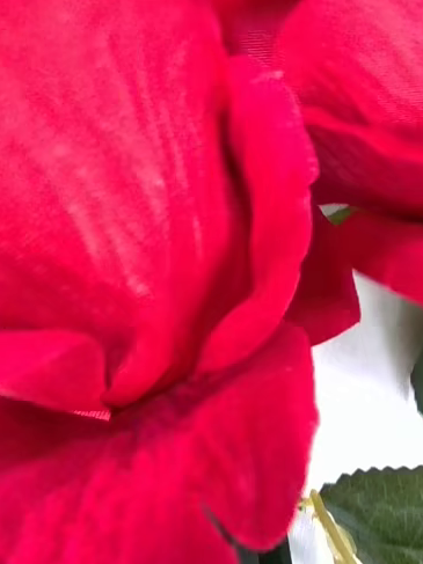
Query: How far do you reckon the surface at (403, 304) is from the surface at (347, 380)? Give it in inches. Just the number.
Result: 1.0
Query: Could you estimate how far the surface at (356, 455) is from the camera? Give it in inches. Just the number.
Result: 4.6
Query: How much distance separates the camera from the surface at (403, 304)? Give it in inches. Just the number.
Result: 4.8
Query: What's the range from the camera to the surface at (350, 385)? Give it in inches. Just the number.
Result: 4.6
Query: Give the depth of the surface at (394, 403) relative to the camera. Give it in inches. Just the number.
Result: 4.7
